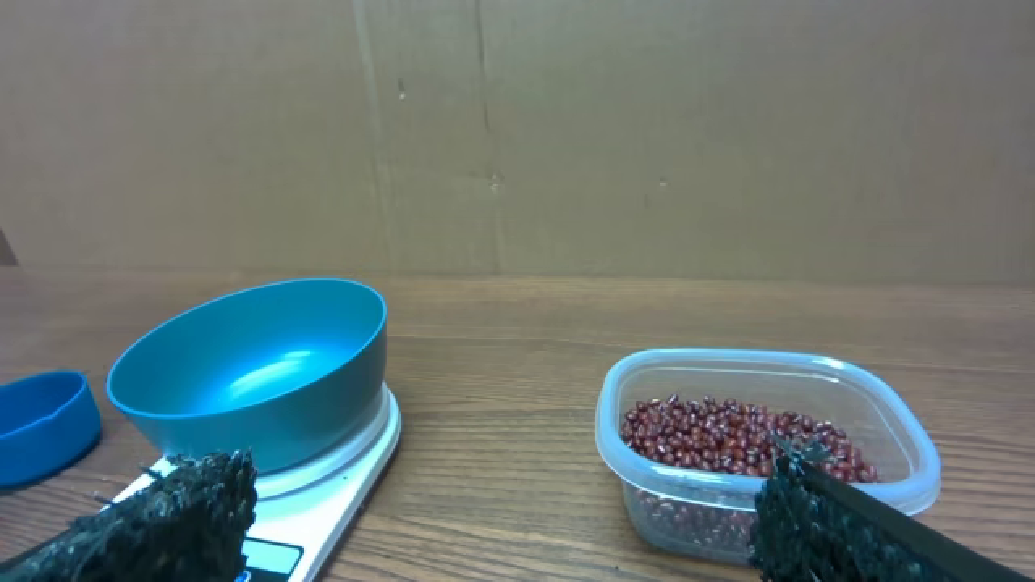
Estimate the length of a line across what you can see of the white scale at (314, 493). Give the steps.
Actual size: about 5.0 cm
Opposite edges: (289, 467), (358, 516)
Apparent size = sqrt((358 - 289)^2 + (516 - 467)^2) = 85 px
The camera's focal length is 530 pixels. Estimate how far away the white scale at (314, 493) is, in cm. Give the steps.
Distance = focal length * actual size / apparent size = 530 * 5.0 / 85 = 31.2 cm
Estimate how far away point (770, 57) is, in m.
0.505
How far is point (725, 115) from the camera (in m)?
0.534
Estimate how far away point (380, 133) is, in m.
0.624
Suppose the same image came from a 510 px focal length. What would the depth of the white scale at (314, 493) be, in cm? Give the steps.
Distance = focal length * actual size / apparent size = 510 * 5.0 / 85 = 30.0 cm
